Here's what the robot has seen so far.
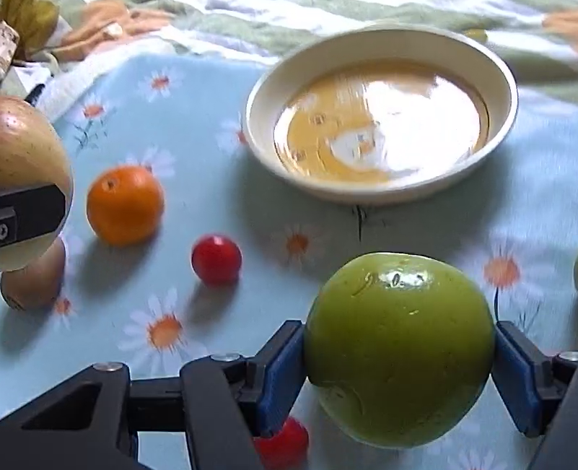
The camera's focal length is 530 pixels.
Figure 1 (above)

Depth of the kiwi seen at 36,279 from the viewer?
~34.0 cm

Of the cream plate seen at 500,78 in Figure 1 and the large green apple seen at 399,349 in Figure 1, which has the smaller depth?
the large green apple

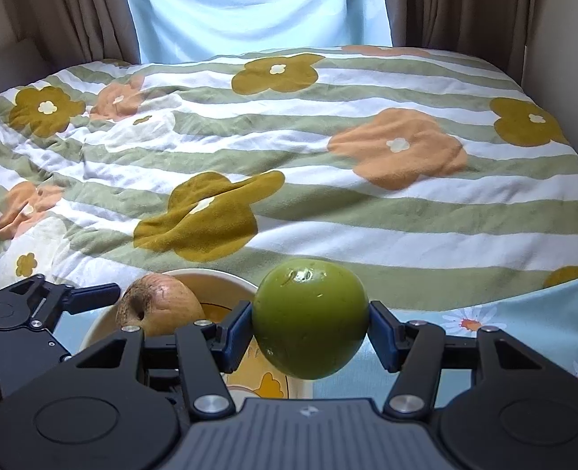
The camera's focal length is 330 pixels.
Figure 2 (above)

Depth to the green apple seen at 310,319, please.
~11.6 cm

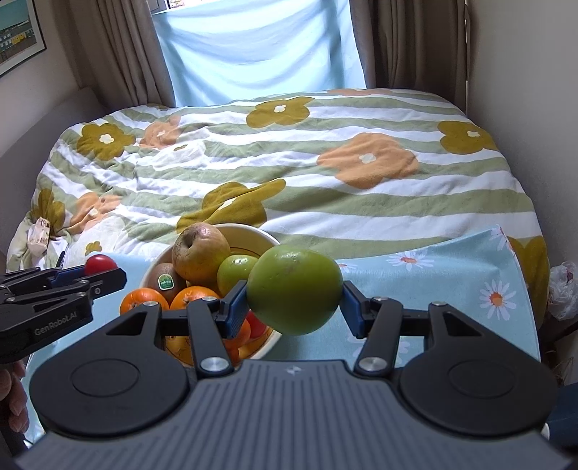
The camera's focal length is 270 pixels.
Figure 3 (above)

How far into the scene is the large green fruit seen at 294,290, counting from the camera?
~11.6 cm

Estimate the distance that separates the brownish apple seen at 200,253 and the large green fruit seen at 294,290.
~18.9 cm

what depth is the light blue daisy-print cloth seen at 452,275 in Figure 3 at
~27.3 cm

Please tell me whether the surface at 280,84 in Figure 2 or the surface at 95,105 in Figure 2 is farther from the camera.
the surface at 95,105 in Figure 2

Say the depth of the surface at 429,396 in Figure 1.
~11.5 cm

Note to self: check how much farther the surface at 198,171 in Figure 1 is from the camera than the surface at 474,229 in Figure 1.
~9.1 cm

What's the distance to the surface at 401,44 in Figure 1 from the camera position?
~42.6 cm

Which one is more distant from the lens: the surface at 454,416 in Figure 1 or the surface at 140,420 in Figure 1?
the surface at 454,416 in Figure 1

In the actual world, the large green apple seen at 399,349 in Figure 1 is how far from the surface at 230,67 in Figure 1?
~43.3 cm

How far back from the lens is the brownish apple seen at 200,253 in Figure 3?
~27.7 cm

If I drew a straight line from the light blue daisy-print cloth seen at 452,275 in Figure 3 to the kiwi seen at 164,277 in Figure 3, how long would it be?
~33.8 cm

